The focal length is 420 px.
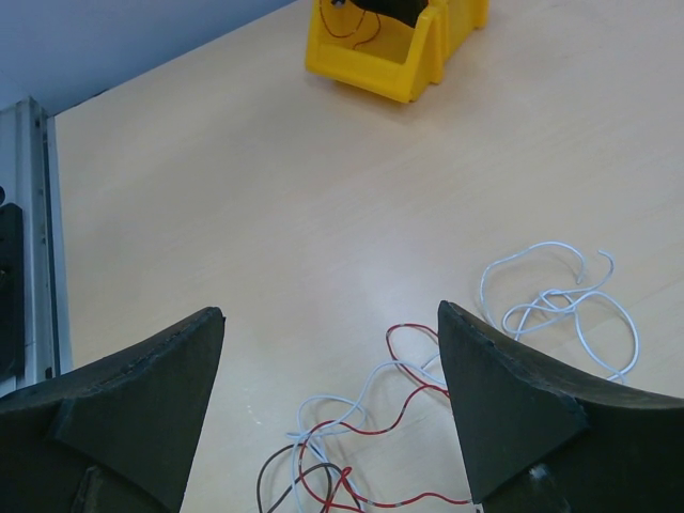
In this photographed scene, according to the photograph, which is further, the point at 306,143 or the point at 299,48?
the point at 299,48

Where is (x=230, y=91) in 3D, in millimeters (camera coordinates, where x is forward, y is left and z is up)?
(461, 125, 184)

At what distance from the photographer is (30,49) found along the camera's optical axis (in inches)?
19.74

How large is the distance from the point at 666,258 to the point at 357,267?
0.207m

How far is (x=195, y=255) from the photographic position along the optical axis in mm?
356

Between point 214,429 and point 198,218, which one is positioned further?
point 198,218

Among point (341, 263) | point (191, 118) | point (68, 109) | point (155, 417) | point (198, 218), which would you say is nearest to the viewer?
point (155, 417)

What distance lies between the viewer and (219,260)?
0.348 meters

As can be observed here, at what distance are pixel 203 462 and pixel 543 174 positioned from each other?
32.0 cm

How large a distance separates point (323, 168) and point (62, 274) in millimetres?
255

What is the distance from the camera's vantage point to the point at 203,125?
17.33 inches

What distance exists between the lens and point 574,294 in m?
0.277

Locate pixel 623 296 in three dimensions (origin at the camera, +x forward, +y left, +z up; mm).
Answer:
(269, -180, -24)

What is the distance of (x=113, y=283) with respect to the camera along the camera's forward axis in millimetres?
359

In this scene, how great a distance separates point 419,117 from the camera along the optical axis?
0.383 meters

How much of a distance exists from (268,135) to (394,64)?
0.136 metres

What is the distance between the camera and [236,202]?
37.6 cm
